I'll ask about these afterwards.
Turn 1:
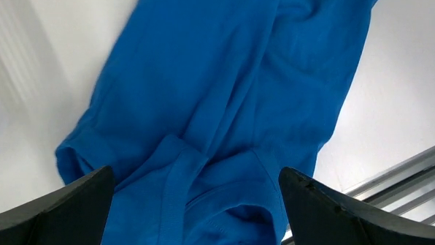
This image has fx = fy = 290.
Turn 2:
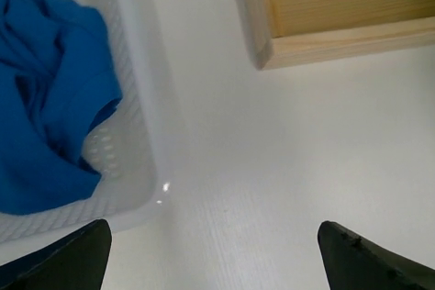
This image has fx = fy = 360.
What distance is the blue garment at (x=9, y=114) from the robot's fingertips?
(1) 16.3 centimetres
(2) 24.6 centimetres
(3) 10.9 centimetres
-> 2
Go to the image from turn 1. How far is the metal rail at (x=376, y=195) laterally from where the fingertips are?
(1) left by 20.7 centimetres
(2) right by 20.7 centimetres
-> 2
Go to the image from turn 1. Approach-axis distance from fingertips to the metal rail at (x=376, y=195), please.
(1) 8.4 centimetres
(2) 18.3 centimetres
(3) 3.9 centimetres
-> 1
